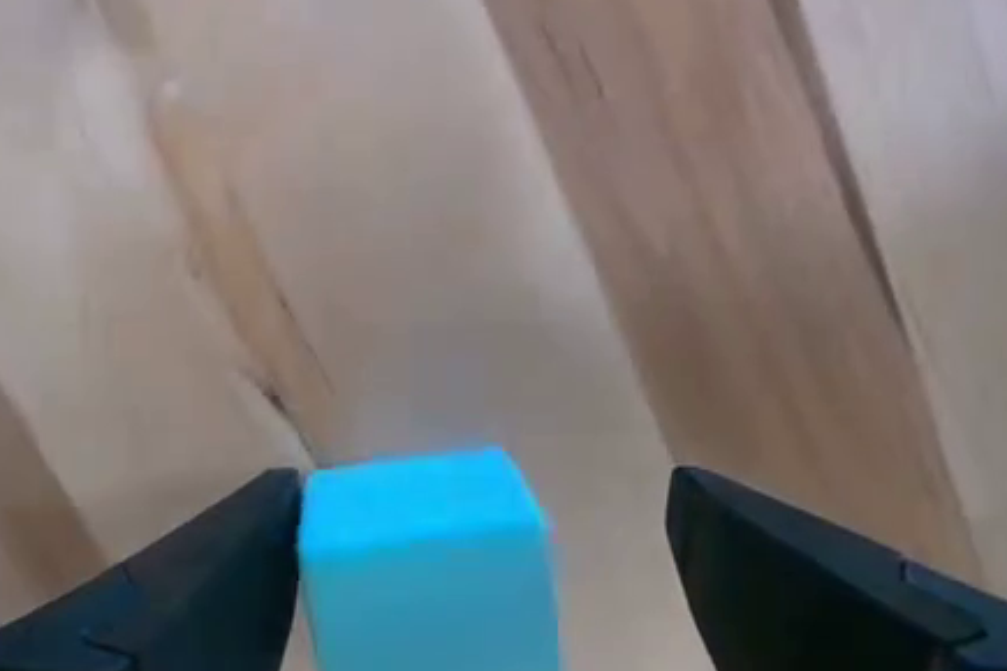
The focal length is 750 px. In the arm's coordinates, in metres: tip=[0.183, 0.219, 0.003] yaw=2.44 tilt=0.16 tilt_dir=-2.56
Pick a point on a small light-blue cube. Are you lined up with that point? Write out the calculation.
Small light-blue cube: pixel (429, 588)
Going straight down, the gripper lands at: (497, 499)
Error right in the image ~ -0.011 m
Error up in the image ~ -0.004 m
Image right, in the arm's axes = (cos(yaw), sin(yaw)) = (cos(2.44), sin(2.44)) = (-0.764, 0.645)
Image up, in the arm's axes = (-sin(yaw), cos(yaw)) = (-0.645, -0.764)
Move = error right * image right + error up * image up = -0.011 * (-0.764, 0.645) + (-0.004) * (-0.645, -0.764) = (0.011, -0.004) m
New position = tip + move = (0.183, 0.219) + (0.011, -0.004) = (0.194, 0.215) m
Length of the move = sqrt(0.011**2 + (-0.004)**2) = 0.012 m
Lined up (within 0.02 m)? 0.012 < 0.02, so yes
